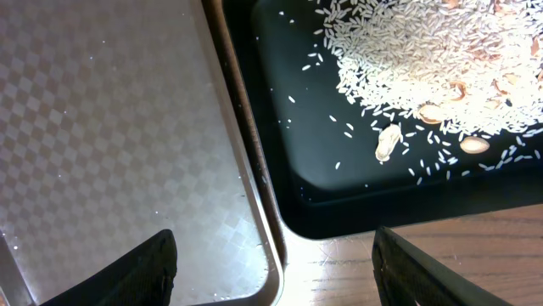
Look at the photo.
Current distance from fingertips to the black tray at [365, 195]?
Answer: The fingertips are 14.5 cm from the black tray at [365, 195].
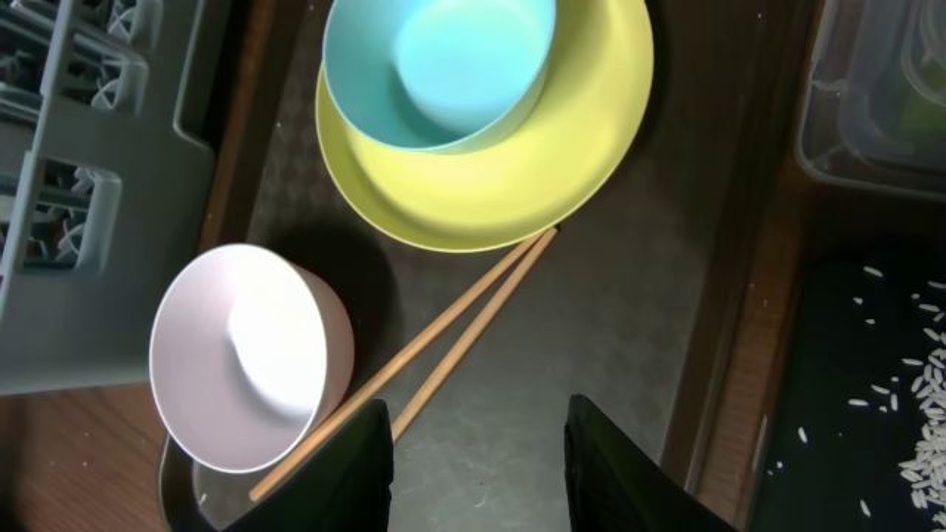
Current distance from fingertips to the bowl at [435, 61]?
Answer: The fingertips are 23.7 cm from the bowl at [435, 61].
